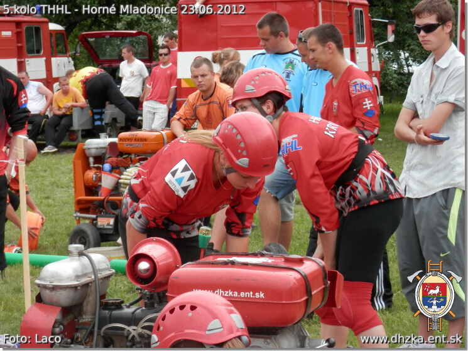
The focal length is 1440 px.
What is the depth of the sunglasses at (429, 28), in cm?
705.0
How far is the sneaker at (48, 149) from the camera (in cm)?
2100.0
